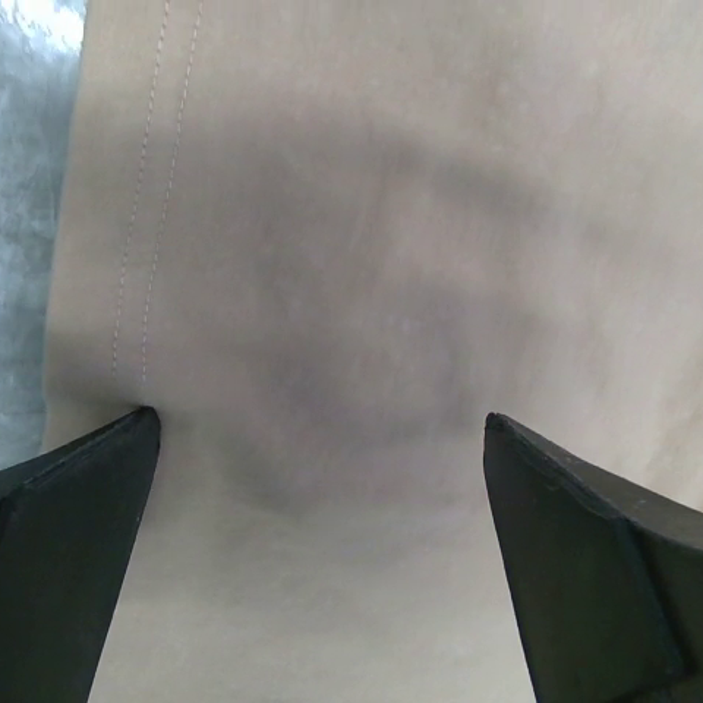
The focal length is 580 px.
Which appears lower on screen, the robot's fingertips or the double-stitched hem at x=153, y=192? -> the robot's fingertips
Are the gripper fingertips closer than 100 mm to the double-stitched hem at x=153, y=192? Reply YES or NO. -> YES
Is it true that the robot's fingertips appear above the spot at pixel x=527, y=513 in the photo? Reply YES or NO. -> YES
